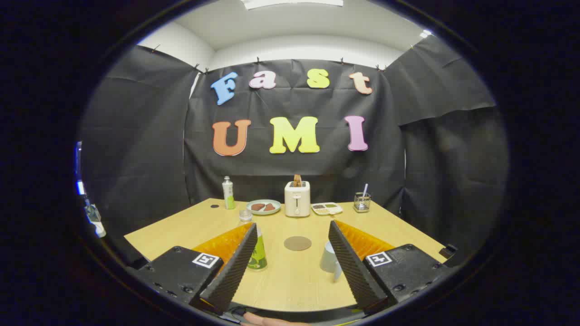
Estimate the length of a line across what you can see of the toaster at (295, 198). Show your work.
Actual span: about 11.7 cm
Edges: (284, 198), (310, 198)
Apparent span = 310 - 284 = 26 px
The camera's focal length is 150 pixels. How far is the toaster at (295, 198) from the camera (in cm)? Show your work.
Depth = focal length * actual span / apparent span = 150 * 11.7 / 26 = 67.5 cm
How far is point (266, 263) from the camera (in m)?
0.285
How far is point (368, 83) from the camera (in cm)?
99.1
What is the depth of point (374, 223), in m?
0.507
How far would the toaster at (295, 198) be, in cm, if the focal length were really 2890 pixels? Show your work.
Depth = focal length * actual span / apparent span = 2890 * 11.7 / 26 = 1300.5 cm
